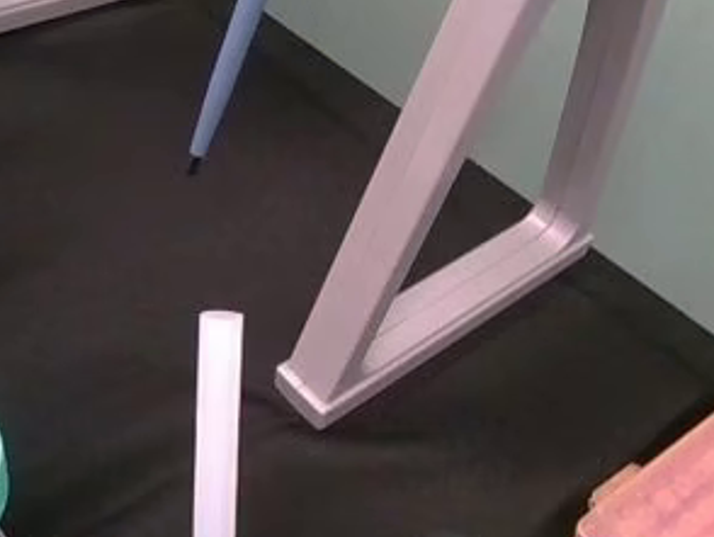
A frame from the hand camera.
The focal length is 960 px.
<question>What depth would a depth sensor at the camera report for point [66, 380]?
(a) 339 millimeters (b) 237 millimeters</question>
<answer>(a) 339 millimeters</answer>
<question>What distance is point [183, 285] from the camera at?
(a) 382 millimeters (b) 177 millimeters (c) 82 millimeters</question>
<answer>(a) 382 millimeters</answer>
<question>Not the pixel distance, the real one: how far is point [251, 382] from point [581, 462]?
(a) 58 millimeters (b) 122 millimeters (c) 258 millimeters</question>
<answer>(b) 122 millimeters</answer>
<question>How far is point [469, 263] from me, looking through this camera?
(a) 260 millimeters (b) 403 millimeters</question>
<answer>(b) 403 millimeters</answer>
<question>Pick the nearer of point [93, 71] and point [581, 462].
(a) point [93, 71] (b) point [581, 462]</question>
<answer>(b) point [581, 462]</answer>
